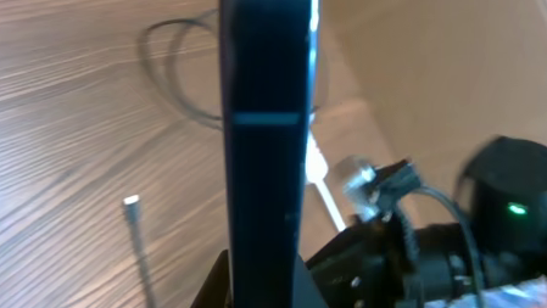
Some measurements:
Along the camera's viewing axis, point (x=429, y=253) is 30.6 cm out.
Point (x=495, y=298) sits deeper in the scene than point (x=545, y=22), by 28.4 cm.
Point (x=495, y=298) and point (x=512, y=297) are 4.1 cm apart.
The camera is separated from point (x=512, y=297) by 104.8 cm.
